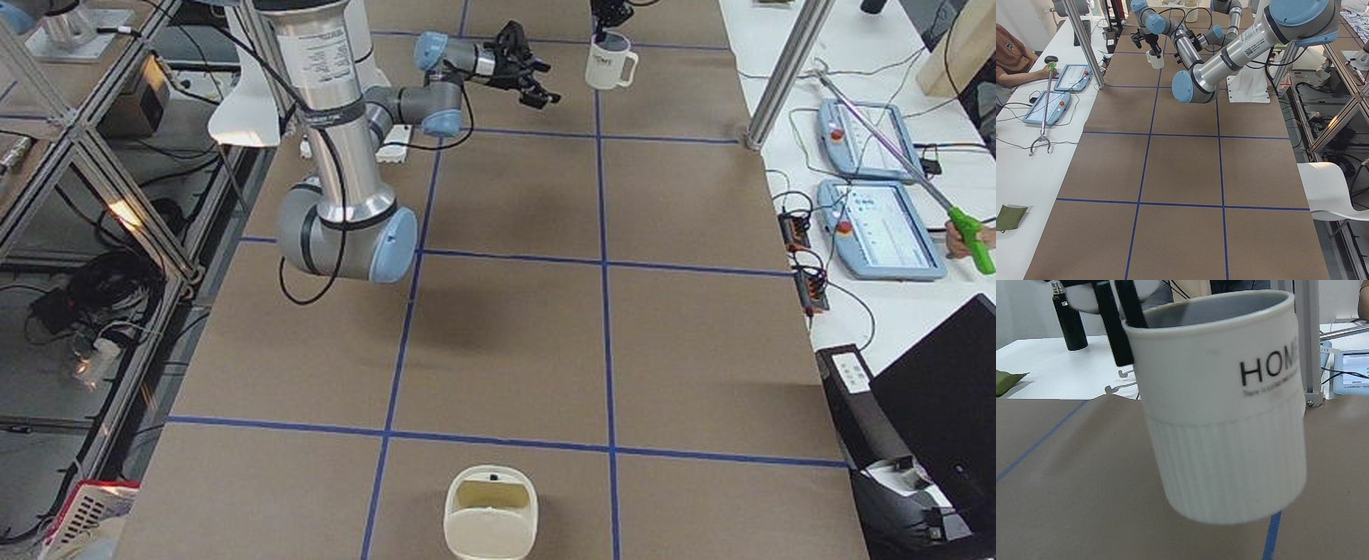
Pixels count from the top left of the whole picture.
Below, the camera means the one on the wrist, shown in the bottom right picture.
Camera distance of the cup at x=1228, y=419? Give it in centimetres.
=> That's 25.3 centimetres.
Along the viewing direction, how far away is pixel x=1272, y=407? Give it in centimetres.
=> The depth is 25.8 centimetres.
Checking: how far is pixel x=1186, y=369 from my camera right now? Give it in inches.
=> About 9.6 inches from the camera.
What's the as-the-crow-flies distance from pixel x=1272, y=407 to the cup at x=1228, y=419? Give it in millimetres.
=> My estimate is 29 millimetres.
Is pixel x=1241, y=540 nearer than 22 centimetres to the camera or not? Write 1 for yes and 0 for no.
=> 0
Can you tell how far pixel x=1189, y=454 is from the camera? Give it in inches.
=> About 10.7 inches from the camera.
